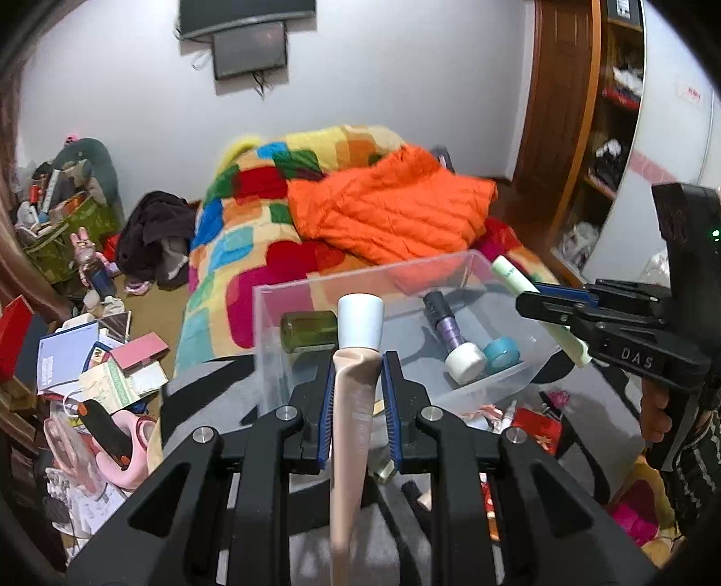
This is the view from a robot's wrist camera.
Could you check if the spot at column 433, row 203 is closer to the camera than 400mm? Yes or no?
No.

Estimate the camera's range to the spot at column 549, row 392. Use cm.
23.8cm.

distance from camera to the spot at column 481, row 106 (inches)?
64.2in.

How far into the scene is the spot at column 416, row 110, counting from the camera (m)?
1.554m.

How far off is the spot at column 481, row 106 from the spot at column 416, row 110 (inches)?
23.4in.

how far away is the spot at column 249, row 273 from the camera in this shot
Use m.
0.478m.

